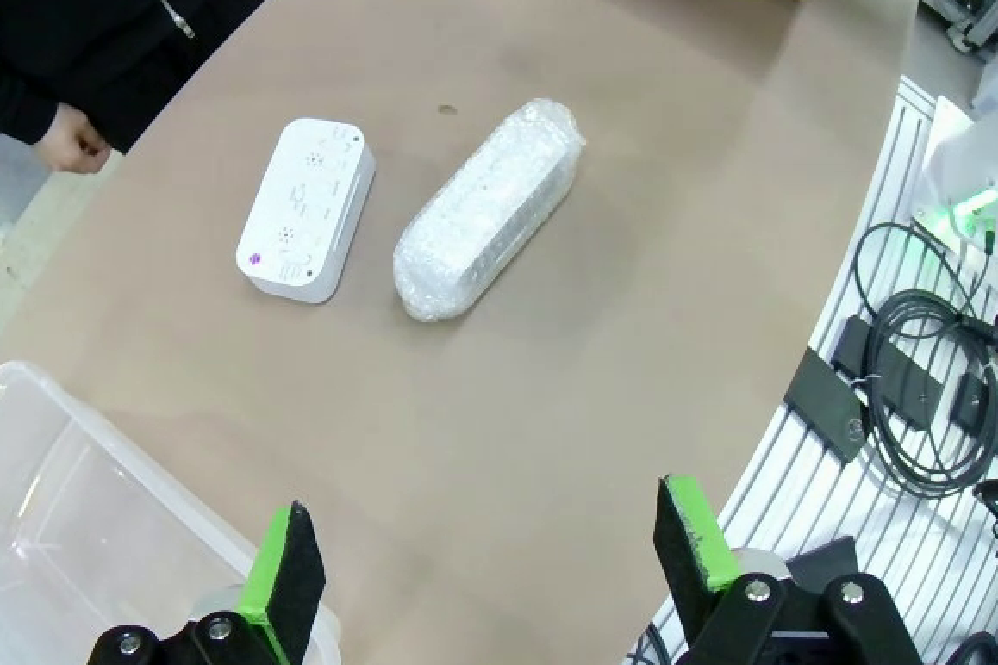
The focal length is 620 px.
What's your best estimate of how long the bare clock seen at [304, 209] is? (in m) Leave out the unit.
0.141
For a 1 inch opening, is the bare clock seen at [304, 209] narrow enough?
no
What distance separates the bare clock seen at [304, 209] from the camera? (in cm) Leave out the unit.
44.5
